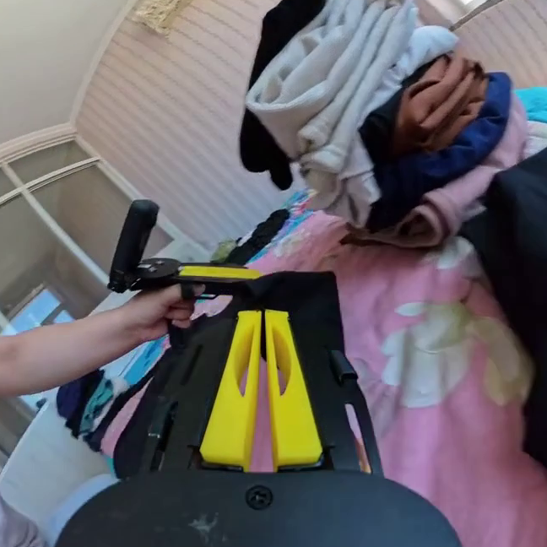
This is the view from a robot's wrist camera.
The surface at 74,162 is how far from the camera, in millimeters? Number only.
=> 1903
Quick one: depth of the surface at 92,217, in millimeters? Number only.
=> 1904
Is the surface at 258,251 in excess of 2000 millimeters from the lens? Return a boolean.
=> false
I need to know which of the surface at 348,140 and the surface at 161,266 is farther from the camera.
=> surface at 161,266
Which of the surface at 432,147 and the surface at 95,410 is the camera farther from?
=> surface at 95,410
